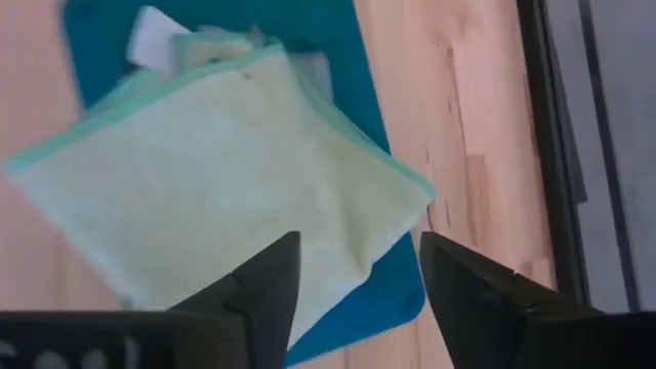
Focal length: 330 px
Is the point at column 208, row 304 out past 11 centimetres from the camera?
nope
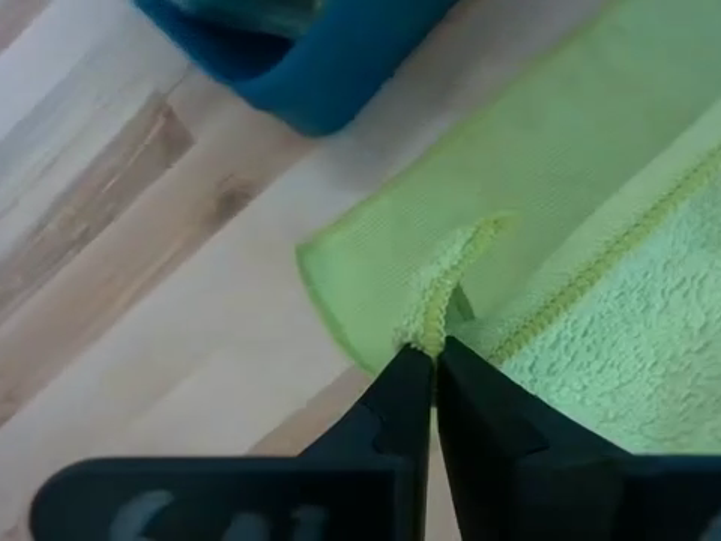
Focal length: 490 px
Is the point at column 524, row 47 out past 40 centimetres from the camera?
nope
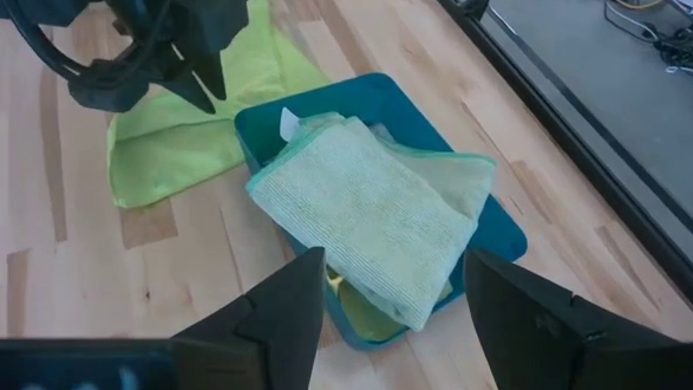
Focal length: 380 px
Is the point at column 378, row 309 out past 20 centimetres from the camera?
yep
